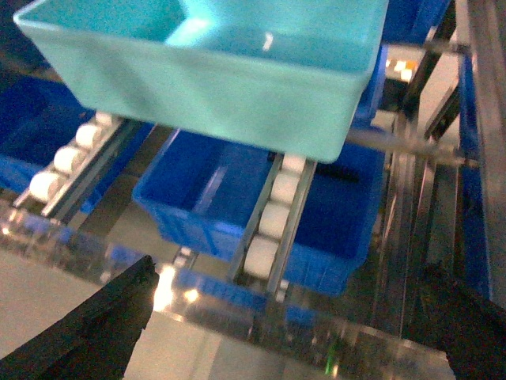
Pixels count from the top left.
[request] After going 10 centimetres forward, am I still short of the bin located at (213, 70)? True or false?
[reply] True.
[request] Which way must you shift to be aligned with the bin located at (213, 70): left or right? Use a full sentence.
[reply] The bin located at (213, 70) is positioned to the gripper's left.
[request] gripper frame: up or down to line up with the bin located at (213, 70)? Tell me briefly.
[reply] Move the gripper up.
